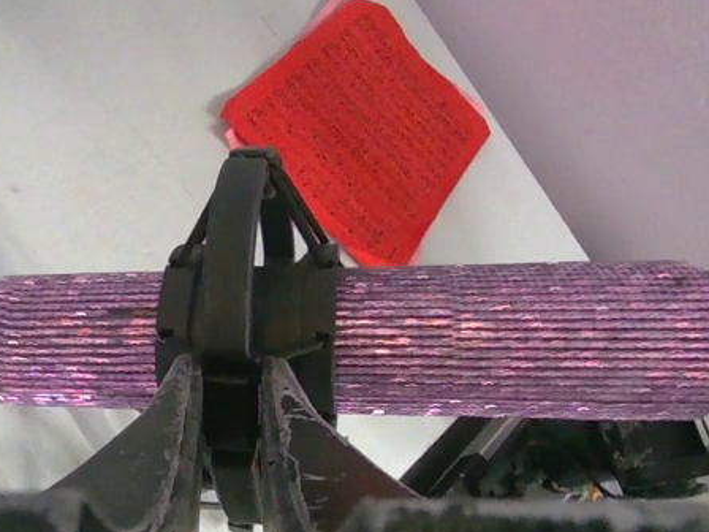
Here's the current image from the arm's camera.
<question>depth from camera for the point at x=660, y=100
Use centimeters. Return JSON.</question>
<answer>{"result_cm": 76.2}</answer>
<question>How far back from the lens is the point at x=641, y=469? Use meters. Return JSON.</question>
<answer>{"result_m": 0.532}</answer>
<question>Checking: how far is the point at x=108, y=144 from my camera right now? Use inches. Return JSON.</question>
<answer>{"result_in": 18.9}</answer>
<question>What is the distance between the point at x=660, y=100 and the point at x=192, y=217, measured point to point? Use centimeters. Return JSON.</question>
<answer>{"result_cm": 52.1}</answer>
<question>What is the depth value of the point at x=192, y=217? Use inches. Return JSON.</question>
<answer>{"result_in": 19.7}</answer>
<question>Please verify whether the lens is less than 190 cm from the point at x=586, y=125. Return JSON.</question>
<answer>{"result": true}</answer>
